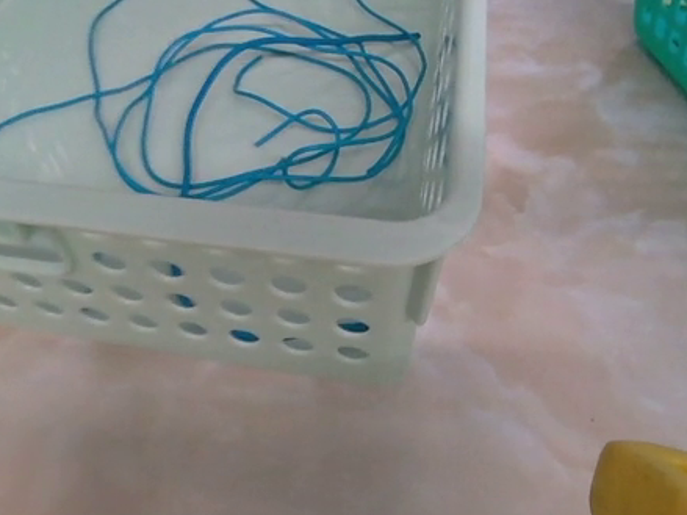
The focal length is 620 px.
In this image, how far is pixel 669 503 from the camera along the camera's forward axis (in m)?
0.083

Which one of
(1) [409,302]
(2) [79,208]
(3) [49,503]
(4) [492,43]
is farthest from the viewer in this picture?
(4) [492,43]

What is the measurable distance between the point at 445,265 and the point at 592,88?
116 mm

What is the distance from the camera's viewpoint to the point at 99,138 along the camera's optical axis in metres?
0.248

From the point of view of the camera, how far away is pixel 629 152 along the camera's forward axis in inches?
9.58

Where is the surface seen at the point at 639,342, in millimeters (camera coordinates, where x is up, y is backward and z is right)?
(-25, -193, 88)

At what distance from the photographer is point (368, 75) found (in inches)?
10.58

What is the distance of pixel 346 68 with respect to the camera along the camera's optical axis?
10.79 inches

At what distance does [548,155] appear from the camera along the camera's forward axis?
0.797ft

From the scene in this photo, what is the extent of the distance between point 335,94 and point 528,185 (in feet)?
0.289

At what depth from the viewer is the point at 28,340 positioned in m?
0.192

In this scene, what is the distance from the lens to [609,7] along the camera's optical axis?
305mm

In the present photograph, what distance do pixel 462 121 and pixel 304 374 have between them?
9.1 cm

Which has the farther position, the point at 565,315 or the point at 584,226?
the point at 584,226

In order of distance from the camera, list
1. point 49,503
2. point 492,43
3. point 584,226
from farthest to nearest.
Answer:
point 492,43 → point 584,226 → point 49,503

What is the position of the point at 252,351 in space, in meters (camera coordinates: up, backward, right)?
(-0.027, -0.174, -0.026)

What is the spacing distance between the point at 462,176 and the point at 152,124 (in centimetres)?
17.3

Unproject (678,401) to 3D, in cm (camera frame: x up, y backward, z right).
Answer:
(-4.0, -18.2, 9.3)

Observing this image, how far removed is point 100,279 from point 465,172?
9.1cm

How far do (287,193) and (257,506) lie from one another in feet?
0.363

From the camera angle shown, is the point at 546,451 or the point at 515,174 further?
the point at 515,174

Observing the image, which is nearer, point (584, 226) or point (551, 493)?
point (551, 493)

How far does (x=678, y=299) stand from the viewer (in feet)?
0.666
